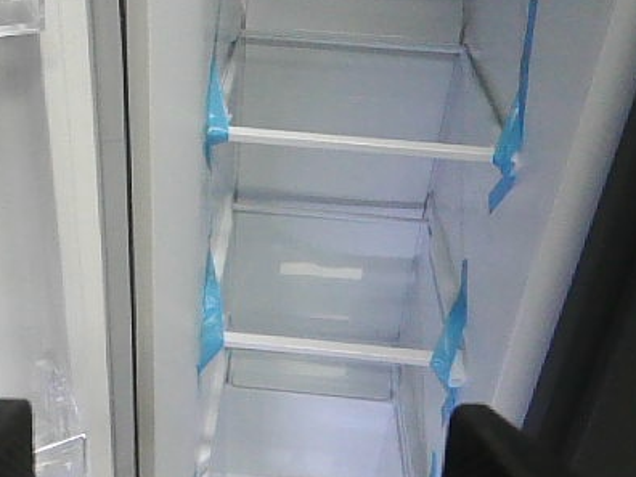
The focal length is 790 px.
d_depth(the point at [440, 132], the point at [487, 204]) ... 23 cm
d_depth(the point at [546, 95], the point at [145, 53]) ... 16 cm
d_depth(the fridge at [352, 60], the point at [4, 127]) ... 53 cm
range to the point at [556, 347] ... 67 cm
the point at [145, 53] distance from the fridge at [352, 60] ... 52 cm
